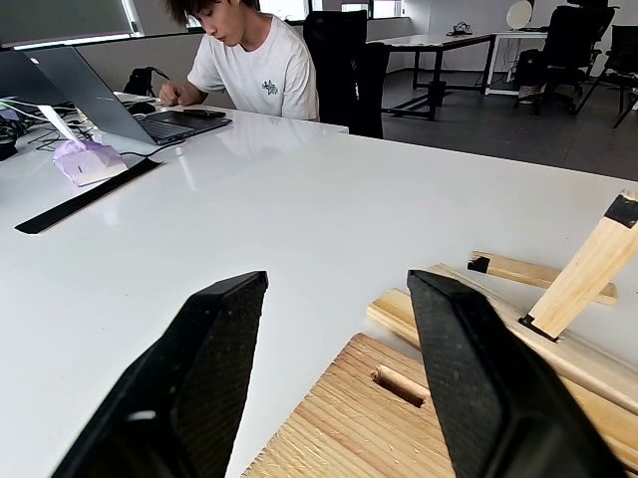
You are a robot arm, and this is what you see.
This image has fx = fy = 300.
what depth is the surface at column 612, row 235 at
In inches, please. 6.9 inches
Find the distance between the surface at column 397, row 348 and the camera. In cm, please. 25.1 centimeters
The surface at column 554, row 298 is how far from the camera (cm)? 21.6 centimeters
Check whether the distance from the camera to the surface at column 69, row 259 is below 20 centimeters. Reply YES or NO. NO
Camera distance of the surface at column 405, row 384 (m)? 0.209 meters
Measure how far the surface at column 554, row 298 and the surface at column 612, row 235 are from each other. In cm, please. 5.8 centimeters
